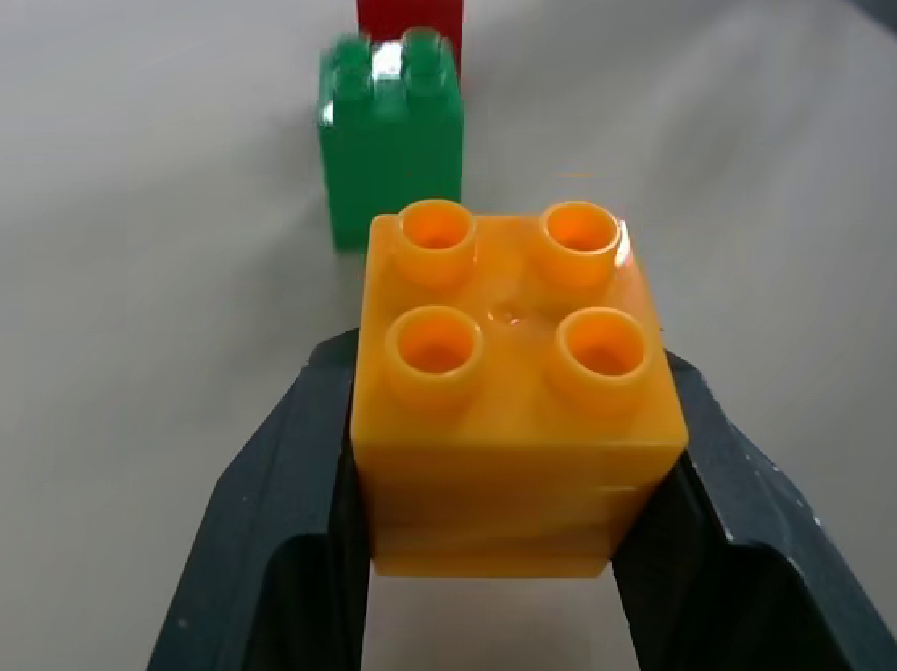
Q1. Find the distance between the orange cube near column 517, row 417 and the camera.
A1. I'd say 6.4 cm.

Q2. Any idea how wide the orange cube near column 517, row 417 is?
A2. Around 3.4 cm, I'd say.

